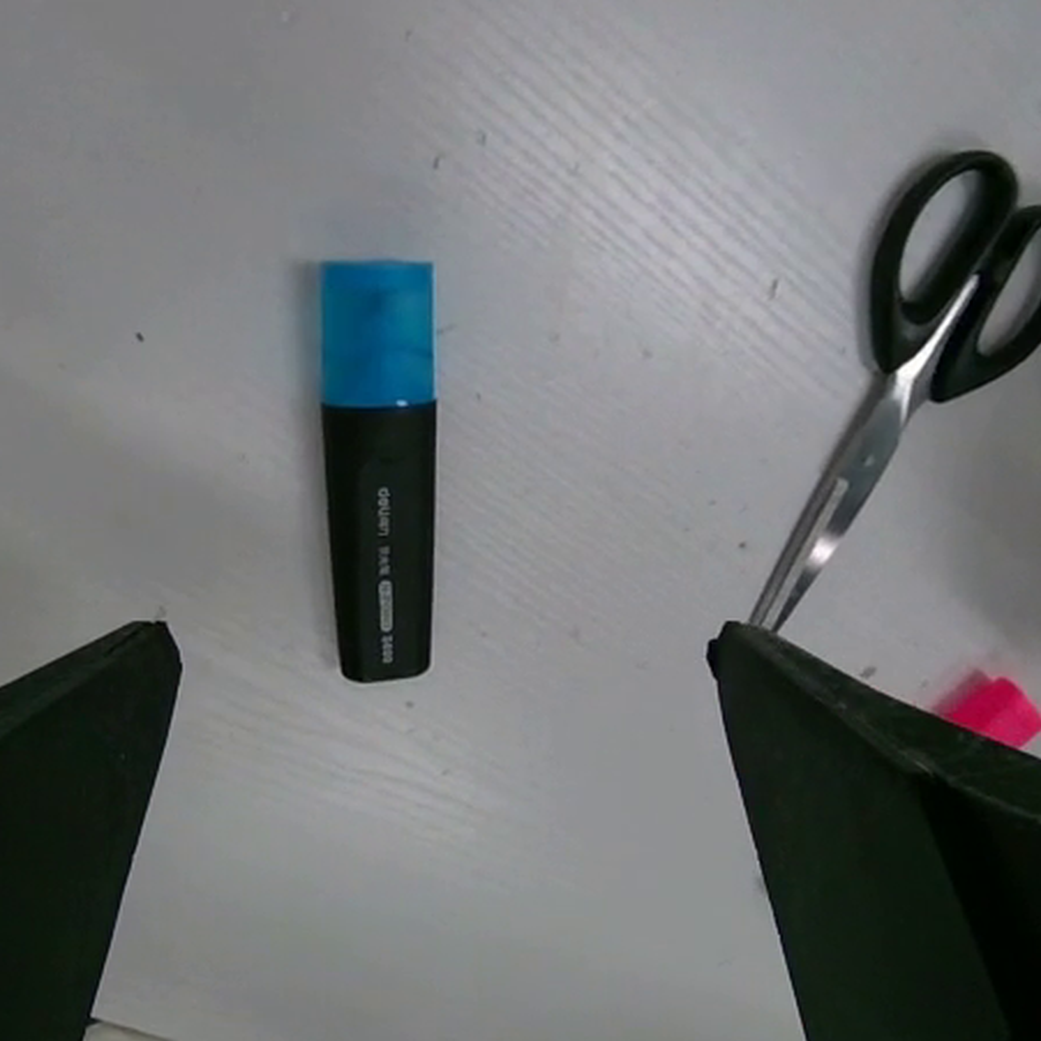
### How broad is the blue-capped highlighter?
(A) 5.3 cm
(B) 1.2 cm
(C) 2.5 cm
(C)

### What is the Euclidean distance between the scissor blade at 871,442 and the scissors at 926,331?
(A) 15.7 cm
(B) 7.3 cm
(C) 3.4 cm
(C)

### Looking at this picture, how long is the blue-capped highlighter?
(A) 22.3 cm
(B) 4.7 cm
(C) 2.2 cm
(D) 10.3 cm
(D)

